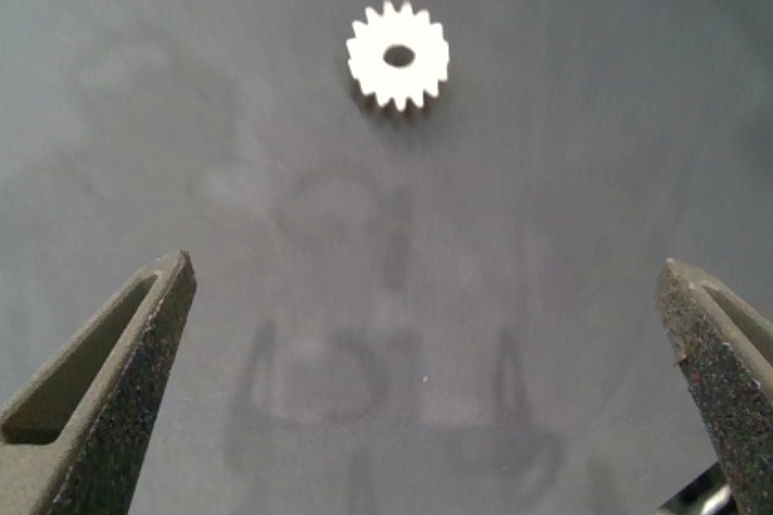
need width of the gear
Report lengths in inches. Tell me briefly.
Roughly 1.6 in.
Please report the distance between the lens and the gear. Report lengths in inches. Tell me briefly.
Approximately 9.9 in.
